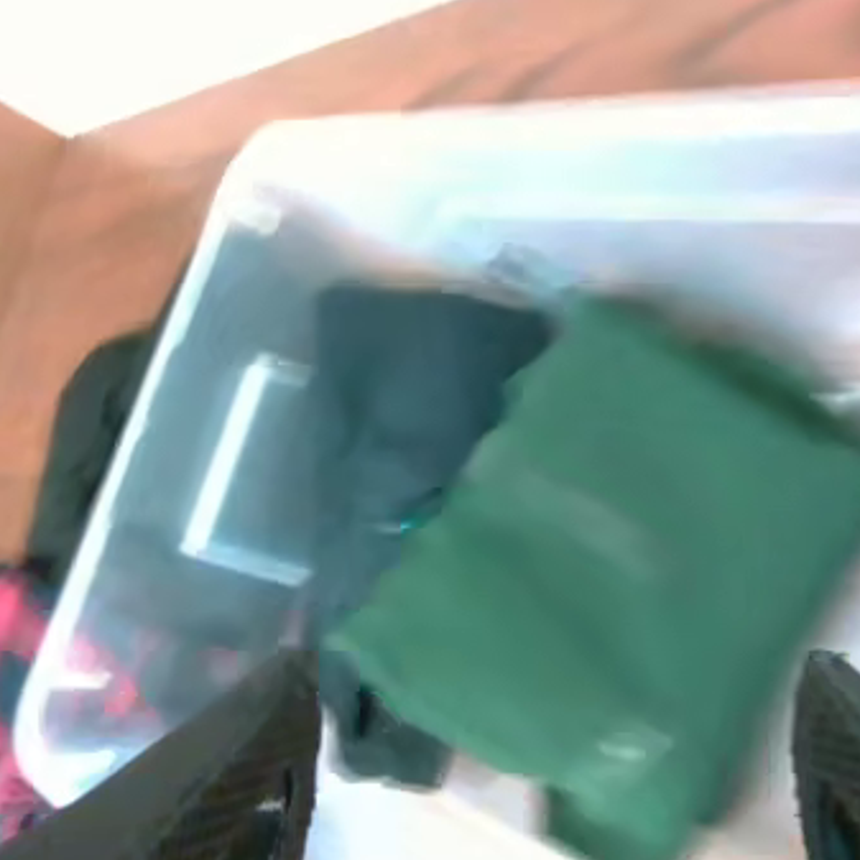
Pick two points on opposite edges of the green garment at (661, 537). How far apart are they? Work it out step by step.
Real size ≈ 17.8 cm
Opposite edges: (498, 768), (779, 373)
Size in pixels = sqrt((779 - 498)^2 + (768 - 373)^2) = 485 px
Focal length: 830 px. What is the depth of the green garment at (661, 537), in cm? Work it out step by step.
Distance from the camera = focal length * real size / size in pixels = 830 * 17.8 / 485 = 30.5 cm
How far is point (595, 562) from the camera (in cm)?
28.8
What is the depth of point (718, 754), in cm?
26.7
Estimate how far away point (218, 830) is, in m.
0.070
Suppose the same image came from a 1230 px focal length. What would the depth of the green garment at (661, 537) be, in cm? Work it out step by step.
Distance from the camera = focal length * real size / size in pixels = 1230 * 17.8 / 485 = 45.1 cm
